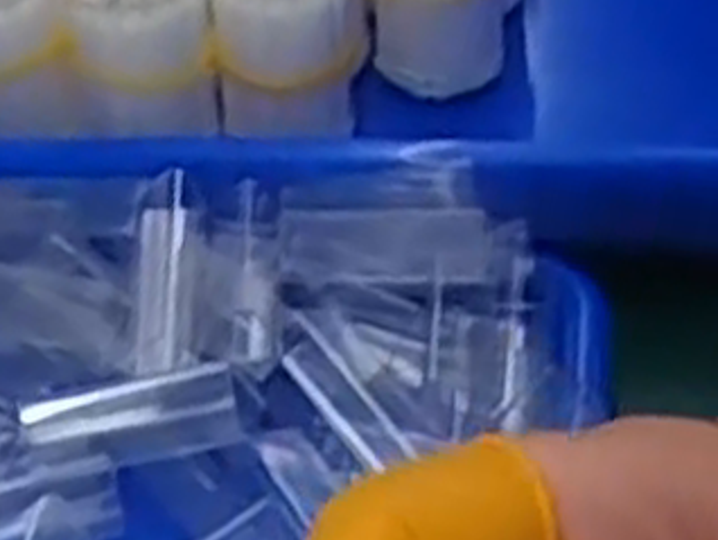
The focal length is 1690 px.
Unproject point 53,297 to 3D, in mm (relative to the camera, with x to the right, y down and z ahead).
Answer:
(-81, 7, 446)

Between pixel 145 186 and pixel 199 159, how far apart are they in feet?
0.055

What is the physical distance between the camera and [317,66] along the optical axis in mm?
485

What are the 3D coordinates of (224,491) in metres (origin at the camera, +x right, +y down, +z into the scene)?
(-0.034, 0.055, 0.425)

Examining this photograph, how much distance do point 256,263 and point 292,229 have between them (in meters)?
0.013

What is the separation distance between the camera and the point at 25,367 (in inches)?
17.29

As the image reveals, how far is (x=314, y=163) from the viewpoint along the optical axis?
0.466 m

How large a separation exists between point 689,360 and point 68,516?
174mm

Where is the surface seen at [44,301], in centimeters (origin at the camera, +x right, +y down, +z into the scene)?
(-8.4, 0.8, 44.7)

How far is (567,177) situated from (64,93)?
0.486ft

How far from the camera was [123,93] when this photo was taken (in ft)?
1.589

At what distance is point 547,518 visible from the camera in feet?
0.654

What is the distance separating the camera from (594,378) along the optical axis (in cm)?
41.0

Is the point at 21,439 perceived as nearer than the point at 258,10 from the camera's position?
Yes

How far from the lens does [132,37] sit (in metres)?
0.472

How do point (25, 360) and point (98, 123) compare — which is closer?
point (25, 360)

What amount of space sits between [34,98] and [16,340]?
0.288 ft

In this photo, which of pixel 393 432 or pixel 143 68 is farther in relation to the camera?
pixel 143 68

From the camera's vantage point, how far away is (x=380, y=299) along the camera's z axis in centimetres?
45.4

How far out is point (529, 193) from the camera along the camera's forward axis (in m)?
0.464
